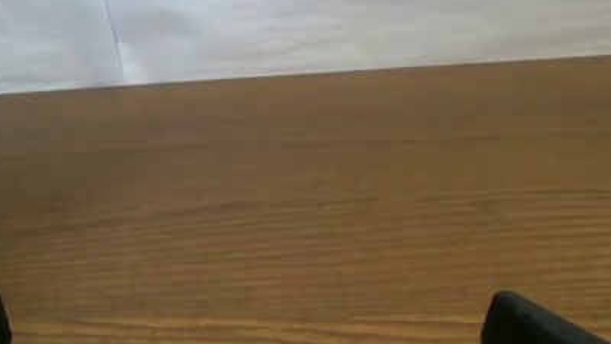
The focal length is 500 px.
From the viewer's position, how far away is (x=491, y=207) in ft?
1.325

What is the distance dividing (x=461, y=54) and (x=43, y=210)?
1.655ft

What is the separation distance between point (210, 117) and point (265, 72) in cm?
12.1

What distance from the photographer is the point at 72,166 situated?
47.6 cm

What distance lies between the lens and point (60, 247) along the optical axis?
1.238 ft

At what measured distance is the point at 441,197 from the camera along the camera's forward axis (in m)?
0.419

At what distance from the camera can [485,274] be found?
0.345 m

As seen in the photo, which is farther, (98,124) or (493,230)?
(98,124)

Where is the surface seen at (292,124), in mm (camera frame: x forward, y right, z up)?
(530, -15, 51)

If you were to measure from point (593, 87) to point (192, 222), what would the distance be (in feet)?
1.475

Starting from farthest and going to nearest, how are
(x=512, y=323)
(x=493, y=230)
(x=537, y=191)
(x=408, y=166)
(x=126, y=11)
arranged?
(x=126, y=11)
(x=408, y=166)
(x=537, y=191)
(x=493, y=230)
(x=512, y=323)

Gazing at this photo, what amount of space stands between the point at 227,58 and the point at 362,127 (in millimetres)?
214

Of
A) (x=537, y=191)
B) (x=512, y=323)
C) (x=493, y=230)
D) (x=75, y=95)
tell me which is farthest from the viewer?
(x=75, y=95)

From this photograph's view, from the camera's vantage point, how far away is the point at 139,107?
58.3cm

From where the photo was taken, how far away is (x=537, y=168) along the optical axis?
1.465ft

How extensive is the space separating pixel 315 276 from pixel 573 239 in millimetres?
182

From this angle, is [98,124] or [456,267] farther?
[98,124]

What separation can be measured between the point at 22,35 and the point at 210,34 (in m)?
0.247

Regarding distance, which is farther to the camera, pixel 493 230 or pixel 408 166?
pixel 408 166

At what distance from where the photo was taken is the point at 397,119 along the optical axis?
0.530m

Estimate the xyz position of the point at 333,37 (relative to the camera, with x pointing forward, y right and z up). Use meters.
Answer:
(0.613, 0.033, 0.164)

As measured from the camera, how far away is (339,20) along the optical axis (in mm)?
602

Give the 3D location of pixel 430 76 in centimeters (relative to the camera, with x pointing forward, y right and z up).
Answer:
(61.2, 14.6, 11.3)
